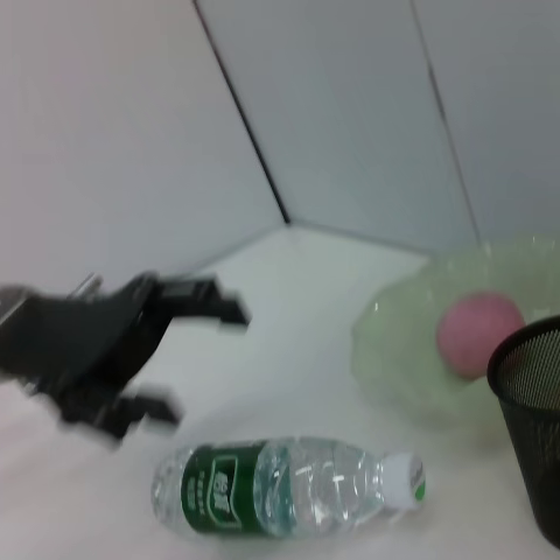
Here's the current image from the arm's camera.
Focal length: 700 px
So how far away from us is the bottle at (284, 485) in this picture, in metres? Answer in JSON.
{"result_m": 0.432}
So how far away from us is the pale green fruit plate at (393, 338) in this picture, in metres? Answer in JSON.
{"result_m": 0.573}
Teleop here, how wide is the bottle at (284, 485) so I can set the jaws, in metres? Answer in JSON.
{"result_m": 0.060}
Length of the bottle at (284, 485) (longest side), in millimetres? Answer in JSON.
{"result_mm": 183}
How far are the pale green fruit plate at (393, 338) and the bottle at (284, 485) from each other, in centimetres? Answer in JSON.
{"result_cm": 17.8}
